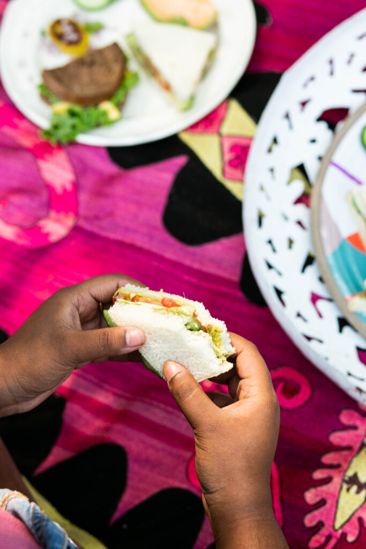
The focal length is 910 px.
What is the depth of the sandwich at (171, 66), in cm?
96.6
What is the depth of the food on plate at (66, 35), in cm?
95.1
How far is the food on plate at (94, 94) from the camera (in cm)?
94.3
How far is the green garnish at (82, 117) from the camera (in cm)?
93.5
